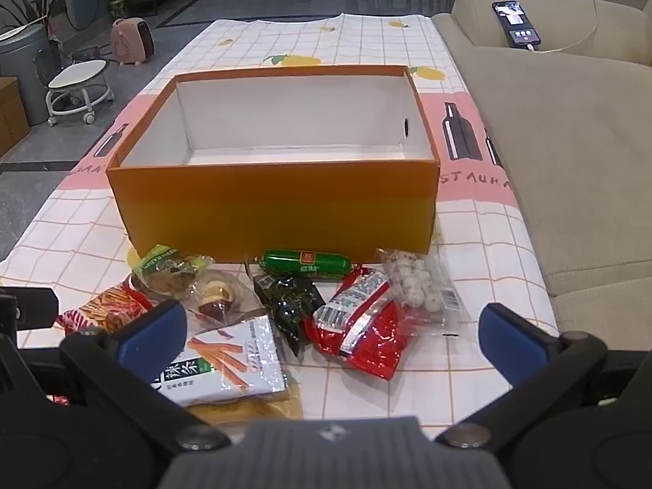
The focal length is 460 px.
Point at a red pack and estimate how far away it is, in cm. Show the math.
Location: (356, 326)
Endpoints: (330, 301), (406, 338)
Apparent size = √((406 − 330)² + (338 − 301)²) = 85 px
True size ≈ 6.6 cm
Depth = focal length × true size ÷ apparent size = 460 × 6.6 ÷ 85 = 35.7 cm
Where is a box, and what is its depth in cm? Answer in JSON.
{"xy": [255, 173], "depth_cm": 37.0}
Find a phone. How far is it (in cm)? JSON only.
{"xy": [511, 14], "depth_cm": 99.1}
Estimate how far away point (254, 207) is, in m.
0.39
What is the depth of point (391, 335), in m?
0.33
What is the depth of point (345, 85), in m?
0.54
